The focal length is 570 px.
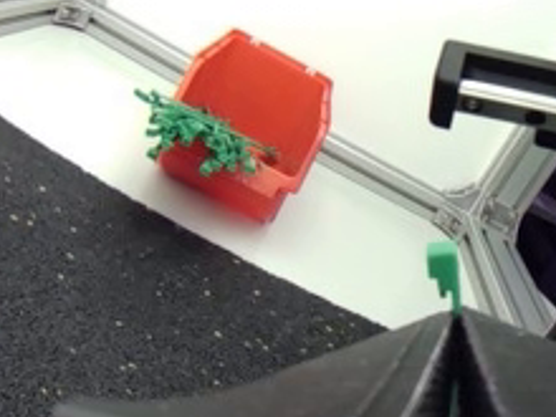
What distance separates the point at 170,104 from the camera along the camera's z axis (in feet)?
1.550

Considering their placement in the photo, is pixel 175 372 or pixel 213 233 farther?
pixel 213 233

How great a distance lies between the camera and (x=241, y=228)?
0.553 meters

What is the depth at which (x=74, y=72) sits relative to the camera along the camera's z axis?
667 millimetres

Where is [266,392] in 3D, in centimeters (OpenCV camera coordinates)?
(-0.2, 1.9, 5.8)

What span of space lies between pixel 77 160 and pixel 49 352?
24.3 centimetres

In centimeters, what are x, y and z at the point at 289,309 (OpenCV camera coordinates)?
(0.7, 8.0, 45.4)

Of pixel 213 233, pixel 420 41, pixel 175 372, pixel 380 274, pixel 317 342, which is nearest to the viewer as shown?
pixel 175 372

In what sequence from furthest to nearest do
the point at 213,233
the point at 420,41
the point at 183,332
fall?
the point at 420,41 → the point at 213,233 → the point at 183,332

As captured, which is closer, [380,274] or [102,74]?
[380,274]

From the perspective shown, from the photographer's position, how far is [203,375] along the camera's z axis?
35.1 cm

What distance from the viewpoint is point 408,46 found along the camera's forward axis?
769 millimetres

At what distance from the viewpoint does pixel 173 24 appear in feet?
2.658

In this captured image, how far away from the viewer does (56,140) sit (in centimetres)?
51.9

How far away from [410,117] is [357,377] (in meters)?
0.780

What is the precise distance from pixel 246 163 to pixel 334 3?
1.409ft

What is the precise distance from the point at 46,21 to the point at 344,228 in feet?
1.665

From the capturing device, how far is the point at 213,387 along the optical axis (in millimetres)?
344

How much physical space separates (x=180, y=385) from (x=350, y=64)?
1.885 feet

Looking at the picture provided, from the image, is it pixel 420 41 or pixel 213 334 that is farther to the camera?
pixel 420 41

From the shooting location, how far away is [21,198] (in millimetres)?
405

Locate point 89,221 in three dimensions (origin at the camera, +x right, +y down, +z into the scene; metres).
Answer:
(-0.147, 0.011, 0.427)

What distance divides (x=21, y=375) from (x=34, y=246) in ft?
0.365
